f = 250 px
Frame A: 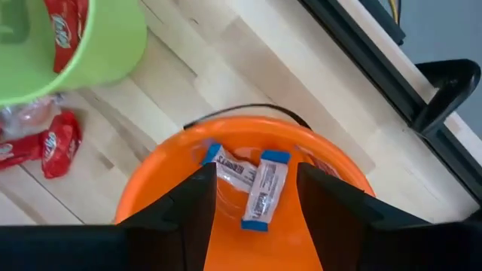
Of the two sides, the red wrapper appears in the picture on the left.
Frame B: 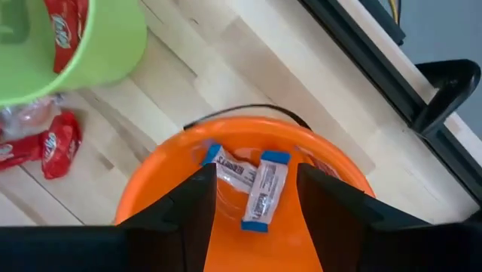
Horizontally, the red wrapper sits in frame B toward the left.
